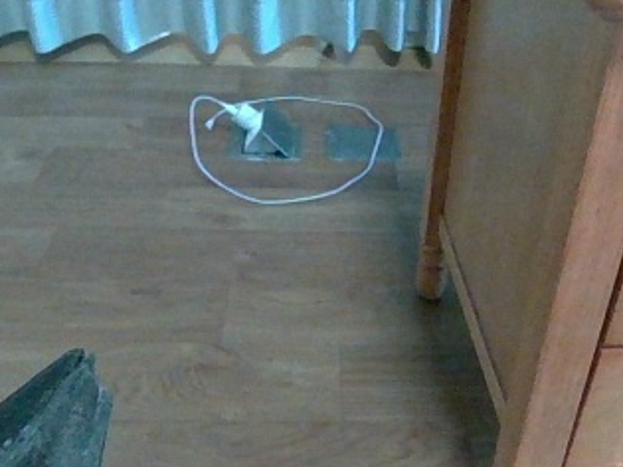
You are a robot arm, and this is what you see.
Is the spot at pixel <521, 175> at a shallower depth than the spot at pixel <620, 95>? Return a boolean.
Answer: false
Am I right that the spot at pixel <169, 440> is closer to the camera than the spot at pixel <44, 208>, or not? Return a boolean.
Answer: true
Which is farther from the spot the photo was taken from, the spot at pixel <608, 2> or the spot at pixel <536, 422>?
Answer: spot at pixel <536, 422>
